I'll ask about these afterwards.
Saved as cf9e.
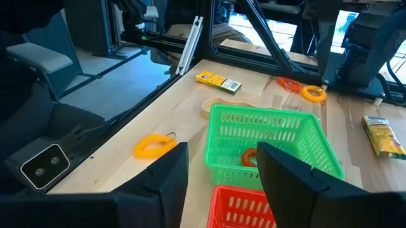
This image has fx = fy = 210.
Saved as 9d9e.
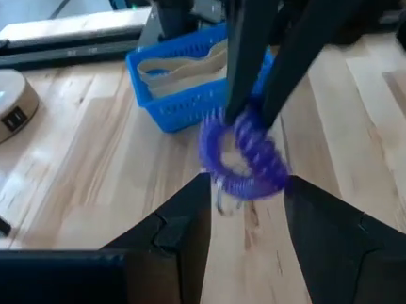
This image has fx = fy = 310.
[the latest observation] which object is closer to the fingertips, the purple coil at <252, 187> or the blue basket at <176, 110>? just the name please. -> The purple coil.
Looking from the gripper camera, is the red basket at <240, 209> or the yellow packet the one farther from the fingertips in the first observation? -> The yellow packet.
